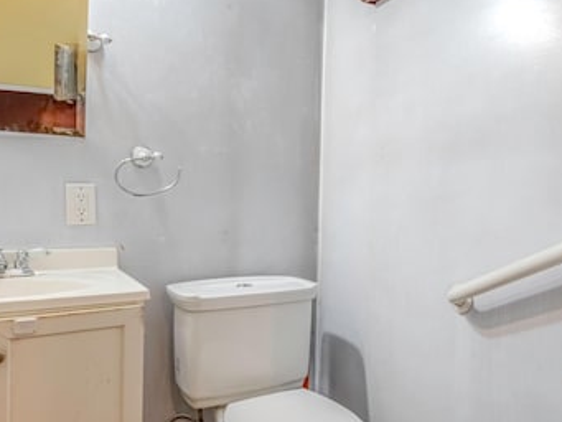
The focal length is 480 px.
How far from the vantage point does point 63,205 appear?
153cm

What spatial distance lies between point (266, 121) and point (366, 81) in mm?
411

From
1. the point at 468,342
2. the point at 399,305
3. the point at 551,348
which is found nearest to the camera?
the point at 551,348

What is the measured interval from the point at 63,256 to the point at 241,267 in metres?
0.59

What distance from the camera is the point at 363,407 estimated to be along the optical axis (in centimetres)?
164

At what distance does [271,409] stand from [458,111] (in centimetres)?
97

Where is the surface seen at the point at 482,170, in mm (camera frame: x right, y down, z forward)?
(526, -105, 1193)

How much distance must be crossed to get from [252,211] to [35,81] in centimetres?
80

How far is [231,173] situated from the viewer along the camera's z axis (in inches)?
69.5

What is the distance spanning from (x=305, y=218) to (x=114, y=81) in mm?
841

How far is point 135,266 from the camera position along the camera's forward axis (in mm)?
1626

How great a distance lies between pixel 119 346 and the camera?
1.18 metres

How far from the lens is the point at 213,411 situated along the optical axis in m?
1.73

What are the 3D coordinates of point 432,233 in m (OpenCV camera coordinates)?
(0.44, 0.06, 1.35)

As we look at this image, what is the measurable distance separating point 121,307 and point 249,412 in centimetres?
46

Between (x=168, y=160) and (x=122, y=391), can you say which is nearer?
(x=122, y=391)

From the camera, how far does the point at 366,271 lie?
1.64 m

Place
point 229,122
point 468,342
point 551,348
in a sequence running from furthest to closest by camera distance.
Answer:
point 229,122 → point 468,342 → point 551,348

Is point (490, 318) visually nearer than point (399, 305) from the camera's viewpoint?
Yes

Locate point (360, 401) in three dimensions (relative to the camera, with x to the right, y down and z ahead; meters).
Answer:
(0.28, 0.67, 1.66)

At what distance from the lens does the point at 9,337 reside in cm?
108

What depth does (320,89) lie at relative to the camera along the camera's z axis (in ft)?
6.27
